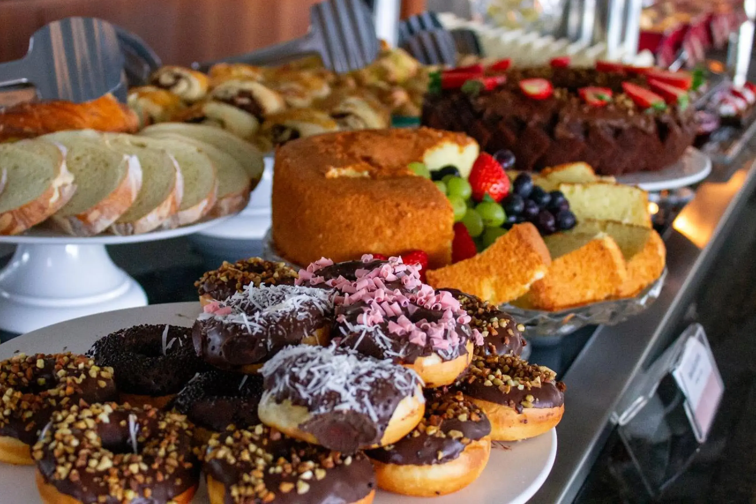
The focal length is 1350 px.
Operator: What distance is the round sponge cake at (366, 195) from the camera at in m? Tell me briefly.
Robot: It's roughly 1.09 m from the lens.
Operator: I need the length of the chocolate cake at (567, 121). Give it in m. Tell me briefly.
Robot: Somewhere around 0.28 m.
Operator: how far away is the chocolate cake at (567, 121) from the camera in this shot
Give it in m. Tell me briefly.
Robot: Looks like 1.40 m.
